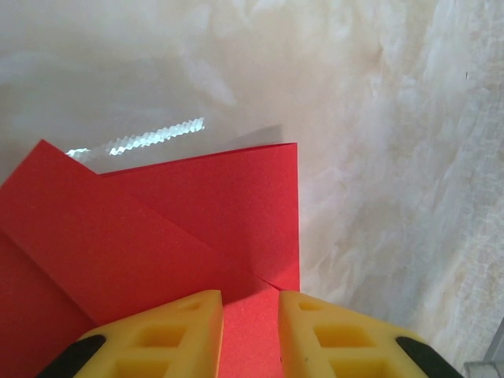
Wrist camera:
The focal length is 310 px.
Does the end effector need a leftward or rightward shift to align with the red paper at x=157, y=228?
left
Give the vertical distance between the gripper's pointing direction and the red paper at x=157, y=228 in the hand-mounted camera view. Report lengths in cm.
up: 3.0
